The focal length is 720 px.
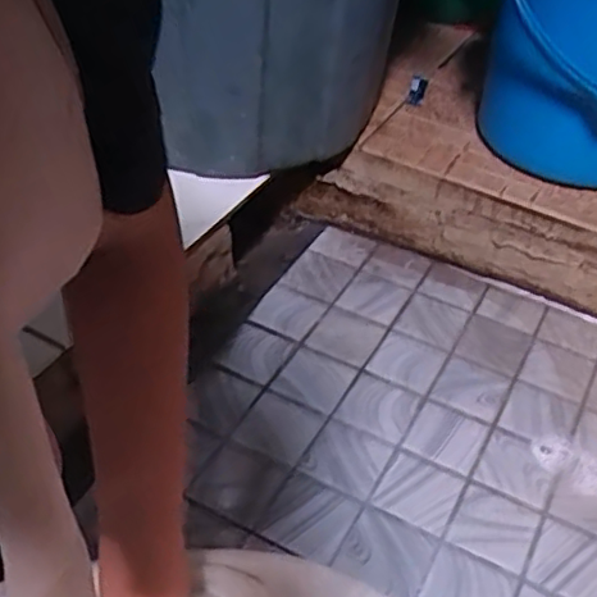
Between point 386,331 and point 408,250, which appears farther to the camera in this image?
point 408,250

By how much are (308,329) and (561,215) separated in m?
0.293

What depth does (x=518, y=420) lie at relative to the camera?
0.639 metres

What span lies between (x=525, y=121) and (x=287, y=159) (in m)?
0.275

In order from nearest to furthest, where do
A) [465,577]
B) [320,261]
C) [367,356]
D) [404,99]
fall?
1. [465,577]
2. [367,356]
3. [320,261]
4. [404,99]

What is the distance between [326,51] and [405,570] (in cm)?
46.9

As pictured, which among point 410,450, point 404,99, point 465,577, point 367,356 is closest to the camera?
point 465,577

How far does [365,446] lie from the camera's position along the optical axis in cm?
61.5

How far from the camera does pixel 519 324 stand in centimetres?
74.0

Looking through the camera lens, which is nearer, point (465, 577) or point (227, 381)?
point (465, 577)

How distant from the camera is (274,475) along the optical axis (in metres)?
0.587

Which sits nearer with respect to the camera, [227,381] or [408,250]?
[227,381]

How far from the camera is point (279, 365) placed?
693 millimetres

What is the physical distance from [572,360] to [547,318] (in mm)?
63

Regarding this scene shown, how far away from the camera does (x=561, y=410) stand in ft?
2.146

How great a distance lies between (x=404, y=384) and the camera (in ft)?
2.196

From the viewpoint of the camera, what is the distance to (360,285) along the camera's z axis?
76.8 centimetres

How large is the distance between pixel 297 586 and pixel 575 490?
255mm

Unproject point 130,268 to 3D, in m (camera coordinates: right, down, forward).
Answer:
(-0.093, -0.016, 0.408)

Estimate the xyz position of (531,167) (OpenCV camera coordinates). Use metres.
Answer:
(0.267, -0.149, 0.826)

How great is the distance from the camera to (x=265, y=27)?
2.115 feet

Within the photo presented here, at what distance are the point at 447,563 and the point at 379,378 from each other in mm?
191

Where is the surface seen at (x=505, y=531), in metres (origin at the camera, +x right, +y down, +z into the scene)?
(0.167, 0.188, 0.557)
